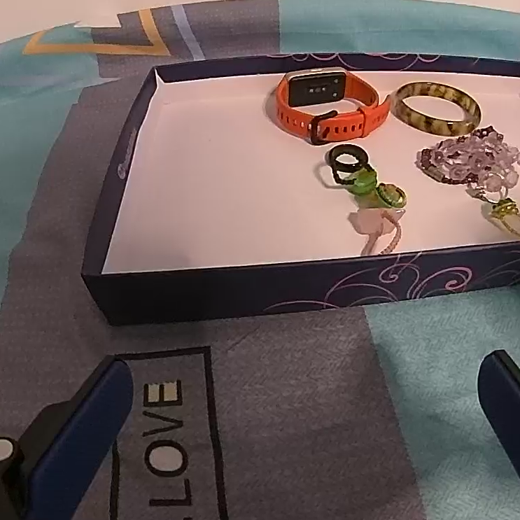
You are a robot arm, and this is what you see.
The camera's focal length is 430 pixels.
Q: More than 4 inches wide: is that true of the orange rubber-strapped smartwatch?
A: no
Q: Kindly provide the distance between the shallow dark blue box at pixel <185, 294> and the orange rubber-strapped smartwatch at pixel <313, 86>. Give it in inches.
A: 7.0 inches
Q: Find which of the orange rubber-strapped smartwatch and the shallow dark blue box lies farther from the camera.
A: the orange rubber-strapped smartwatch
